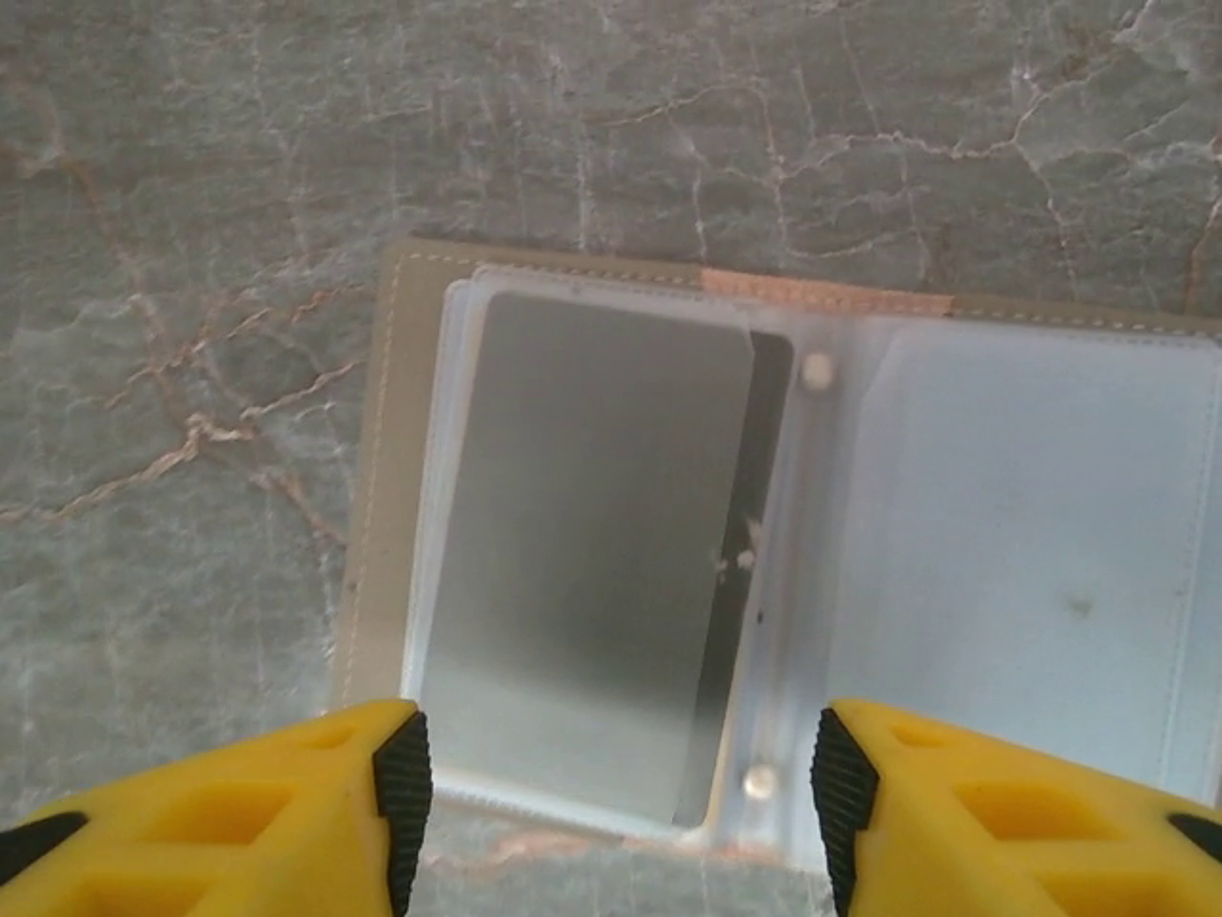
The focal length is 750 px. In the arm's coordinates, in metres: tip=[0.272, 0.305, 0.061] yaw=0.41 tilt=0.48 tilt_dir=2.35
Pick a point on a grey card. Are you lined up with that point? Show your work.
Grey card: at (575, 554)
Spot straight below the gripper: (660, 653)
Error right in the picture ≈ -0.014 m
Error up in the picture ≈ 0.017 m
Picture right, in the arm's axes = (cos(yaw), sin(yaw)) = (cos(0.41), sin(0.41)) = (0.917, 0.399)
Picture up, in the arm's axes = (-sin(yaw), cos(yaw)) = (-0.399, 0.917)
Move = error right × picture right + error up × picture up = -0.014 × (0.917, 0.399) + 0.017 × (-0.399, 0.917) = (-0.020, 0.010) m
Goal = tip + move = (0.272, 0.305) + (-0.020, 0.010) = (0.252, 0.315) m
Distance to move = √((-0.020)² + 0.010²) = 0.022 m
Lined up (within 0.02 m)? 0.022 ≥ 0.02, so no
